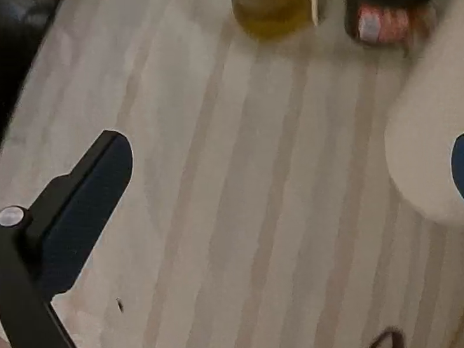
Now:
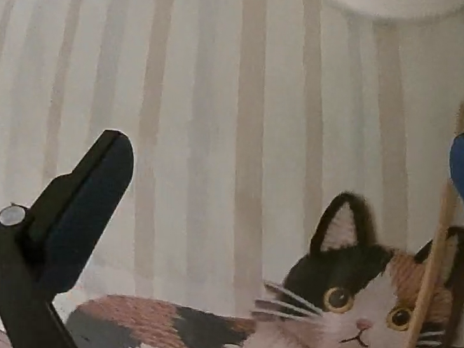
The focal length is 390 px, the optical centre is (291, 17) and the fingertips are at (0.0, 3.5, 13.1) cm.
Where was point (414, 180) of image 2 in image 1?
[435, 327]
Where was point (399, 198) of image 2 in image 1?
[423, 336]
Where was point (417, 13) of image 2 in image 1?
[462, 223]
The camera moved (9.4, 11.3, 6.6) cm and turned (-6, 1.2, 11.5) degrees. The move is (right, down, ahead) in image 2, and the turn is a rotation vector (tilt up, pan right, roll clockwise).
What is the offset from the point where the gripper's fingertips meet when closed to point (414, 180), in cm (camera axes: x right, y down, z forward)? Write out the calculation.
Same point in image 1: (435, 327)
Lens distortion: too large to triangulate
Estimated depth: about 19.6 cm
Right of the camera: about 6.9 cm
Down from the camera: about 9.1 cm
From the fingertips = (right, down, depth) - fingertips = (6.9, 9.1, 19.6) - (0.0, 3.5, 13.1) = (6.9, 5.6, 6.5) cm
Is that point where the fingertips would close? no
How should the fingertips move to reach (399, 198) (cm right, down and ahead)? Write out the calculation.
Same point in image 1: (423, 336)
Lens distortion: too large to triangulate
Estimated depth: about 19.3 cm
Right of the camera: about 6.0 cm
Down from the camera: about 10.0 cm
From the fingertips = (right, down, depth) - fingertips = (6.0, 10.0, 19.3) - (0.0, 3.5, 13.1) = (6.0, 6.5, 6.2) cm
Is that point where the fingertips would close? no
